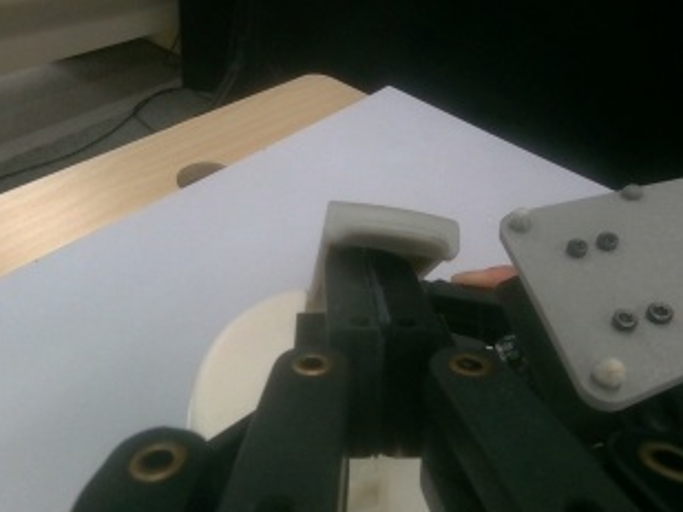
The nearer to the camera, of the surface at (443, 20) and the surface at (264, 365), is the surface at (264, 365).
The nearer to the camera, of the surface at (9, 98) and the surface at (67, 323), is the surface at (67, 323).
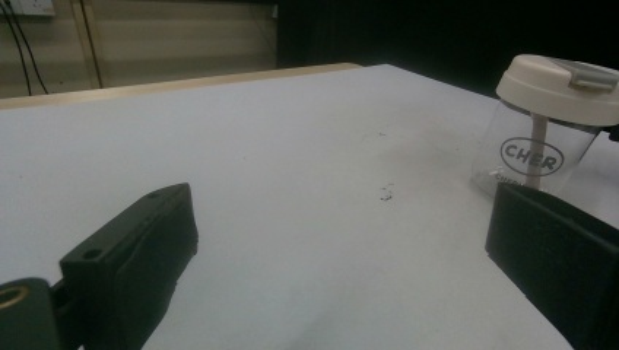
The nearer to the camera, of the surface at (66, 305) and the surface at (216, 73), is the surface at (66, 305).
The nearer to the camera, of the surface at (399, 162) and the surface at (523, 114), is the surface at (523, 114).
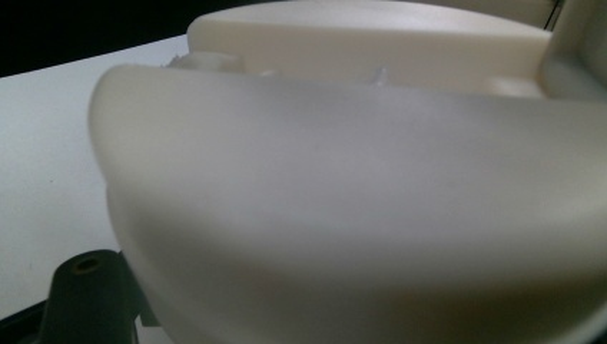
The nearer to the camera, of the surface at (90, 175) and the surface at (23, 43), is the surface at (90, 175).
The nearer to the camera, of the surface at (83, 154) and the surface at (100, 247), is the surface at (100, 247).
